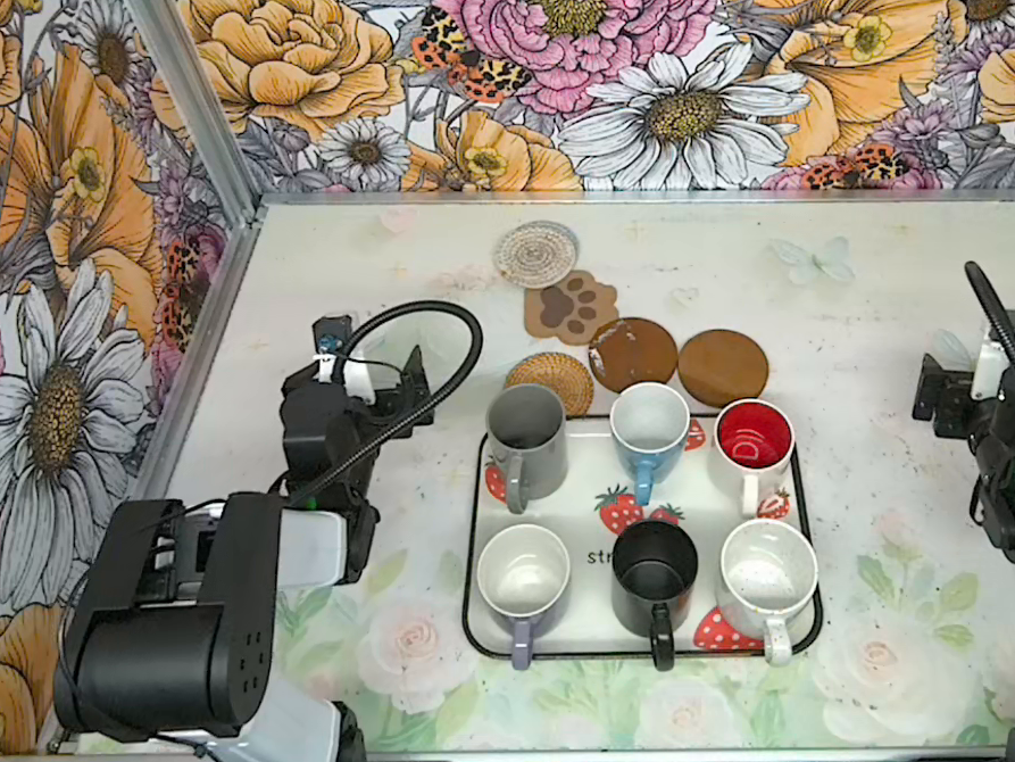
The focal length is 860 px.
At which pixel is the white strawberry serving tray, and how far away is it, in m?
(698, 491), 0.951 m
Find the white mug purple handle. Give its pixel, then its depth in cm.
(524, 572), 87.5 cm
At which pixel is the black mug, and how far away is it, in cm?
(656, 563), 87.9 cm
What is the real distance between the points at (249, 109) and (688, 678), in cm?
90.5
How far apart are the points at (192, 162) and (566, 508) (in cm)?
68.7
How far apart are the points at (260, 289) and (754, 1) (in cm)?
74.0
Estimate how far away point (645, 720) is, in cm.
80.1
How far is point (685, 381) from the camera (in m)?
1.048
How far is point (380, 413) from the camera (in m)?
0.852
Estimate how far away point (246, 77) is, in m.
1.138
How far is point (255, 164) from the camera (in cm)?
125.1
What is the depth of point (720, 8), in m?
1.058
